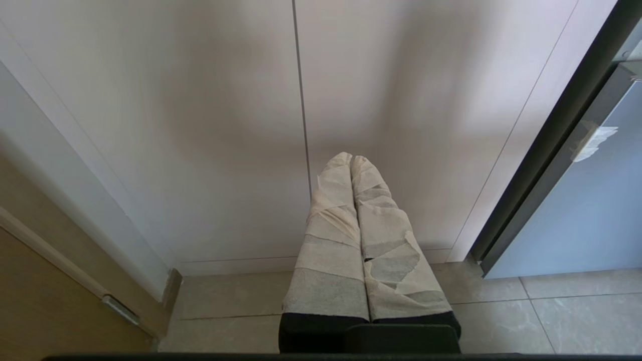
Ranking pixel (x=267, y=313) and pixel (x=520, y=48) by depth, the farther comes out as pixel (x=267, y=313).
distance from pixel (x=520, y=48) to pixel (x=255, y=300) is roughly 98.6 cm
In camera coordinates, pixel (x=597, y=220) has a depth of 86.0 cm.
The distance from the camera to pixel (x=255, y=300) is 108.8 cm.
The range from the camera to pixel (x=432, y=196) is 88.0 cm.
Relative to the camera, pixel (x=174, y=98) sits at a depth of 61.1 cm.
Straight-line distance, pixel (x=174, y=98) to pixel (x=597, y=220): 106.1 cm.
